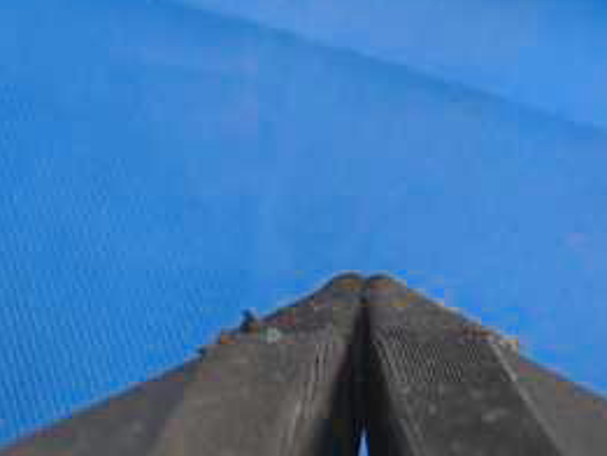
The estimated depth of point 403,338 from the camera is 12.6 cm.
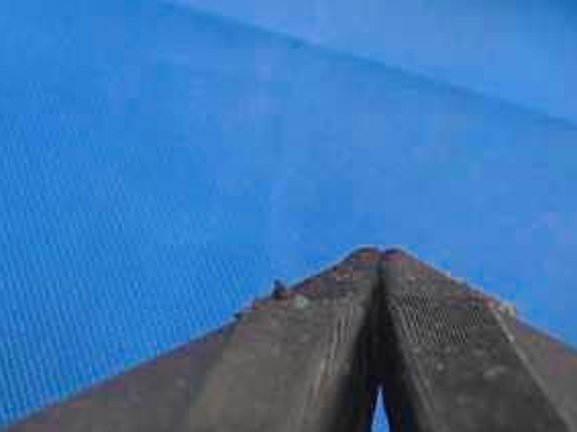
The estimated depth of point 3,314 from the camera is 25.5 cm.
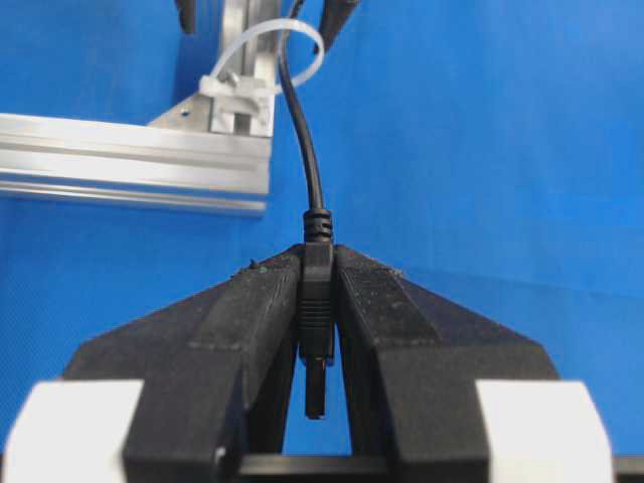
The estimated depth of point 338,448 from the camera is 27.7 cm.
